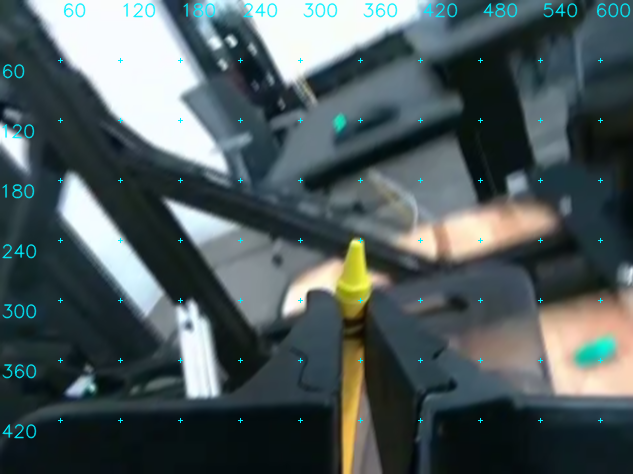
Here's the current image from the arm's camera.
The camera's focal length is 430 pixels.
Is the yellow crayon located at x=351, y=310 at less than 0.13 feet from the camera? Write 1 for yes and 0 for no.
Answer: 0
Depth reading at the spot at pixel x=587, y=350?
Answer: roughly 0.9 feet
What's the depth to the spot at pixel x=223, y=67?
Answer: roughly 10.1 feet
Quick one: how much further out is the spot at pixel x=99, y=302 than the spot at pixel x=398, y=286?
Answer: roughly 6.2 feet
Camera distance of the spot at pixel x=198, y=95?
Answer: roughly 7.9 feet
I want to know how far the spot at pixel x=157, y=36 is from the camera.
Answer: roughly 9.8 feet
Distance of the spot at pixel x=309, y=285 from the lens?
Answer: roughly 1.7 feet
